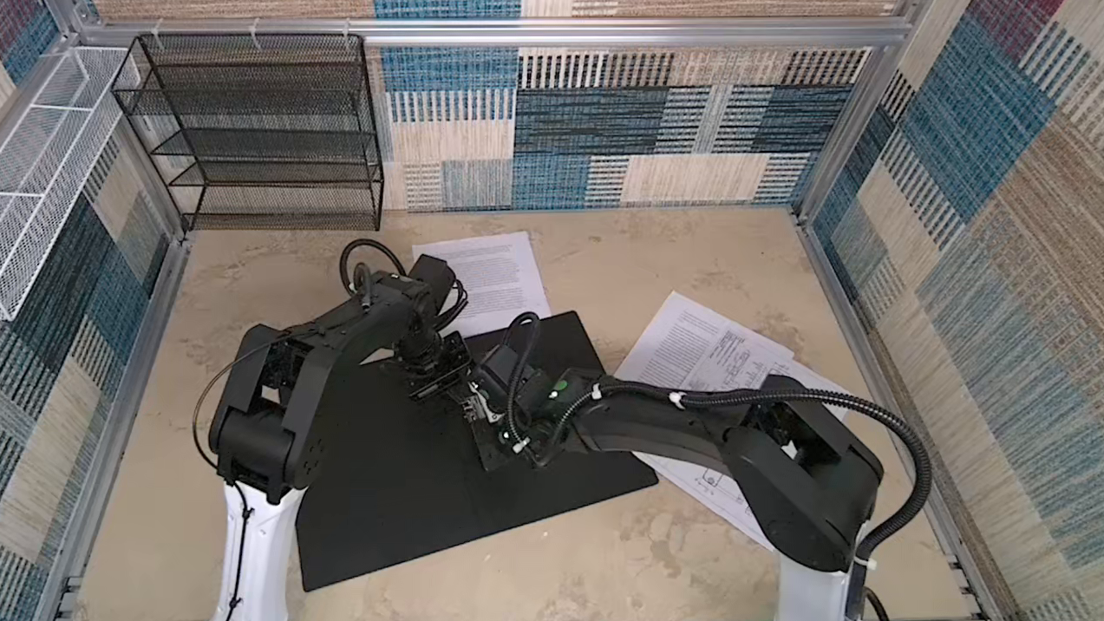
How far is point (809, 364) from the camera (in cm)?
102.5
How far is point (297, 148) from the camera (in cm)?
115.1
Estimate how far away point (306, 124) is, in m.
1.118
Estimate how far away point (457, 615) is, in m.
0.805
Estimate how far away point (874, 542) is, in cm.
52.2
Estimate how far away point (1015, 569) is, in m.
0.817
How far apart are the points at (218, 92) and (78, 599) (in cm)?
74.4
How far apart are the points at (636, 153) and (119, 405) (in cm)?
96.9
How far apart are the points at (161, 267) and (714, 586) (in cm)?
104.6
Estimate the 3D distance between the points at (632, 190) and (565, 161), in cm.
15.2
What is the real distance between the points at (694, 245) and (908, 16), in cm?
46.2
